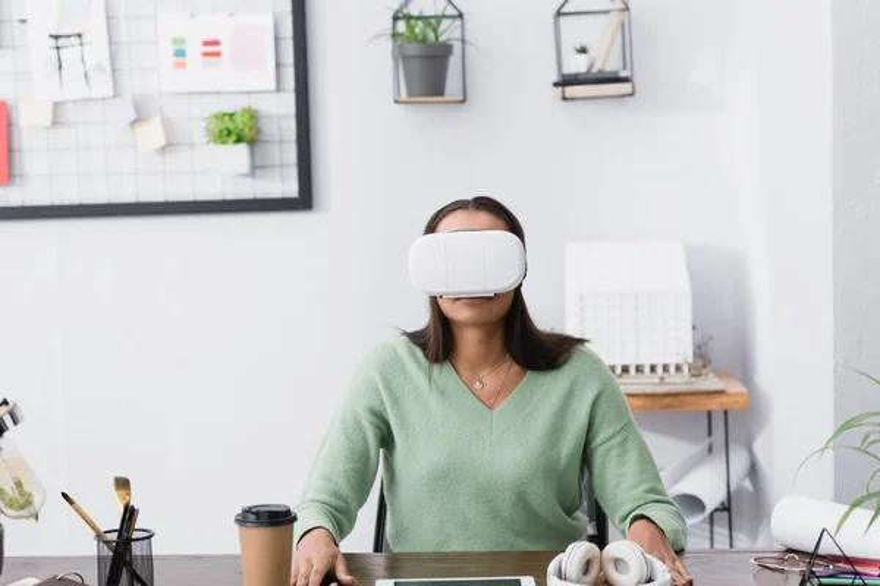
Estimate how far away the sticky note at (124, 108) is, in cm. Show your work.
Endpoints: (125, 94), (125, 126)
Real span ~ 8.7 cm
Apparent span = 126 - 94 = 32 px
Focal length ~ 1160 px
Depth = focal length * real span / apparent span = 1160 * 8.7 / 32 = 315.4 cm
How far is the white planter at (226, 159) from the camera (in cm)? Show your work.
Endpoints: (201, 157), (252, 157)
Real span ~ 13.5 cm
Apparent span = 252 - 201 = 51 px
Depth = focal length * real span / apparent span = 1160 * 13.5 / 51 = 307.1 cm
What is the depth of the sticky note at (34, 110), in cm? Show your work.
Endpoints: (18, 112), (53, 112)
Real span ~ 9.6 cm
Apparent span = 53 - 18 = 35 px
Depth = focal length * real span / apparent span = 1160 * 9.6 / 35 = 318.2 cm
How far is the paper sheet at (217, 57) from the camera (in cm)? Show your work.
Endpoints: (158, 52), (276, 52)
Real span ~ 31.6 cm
Apparent span = 276 - 158 = 118 px
Depth = focal length * real span / apparent span = 1160 * 31.6 / 118 = 310.6 cm
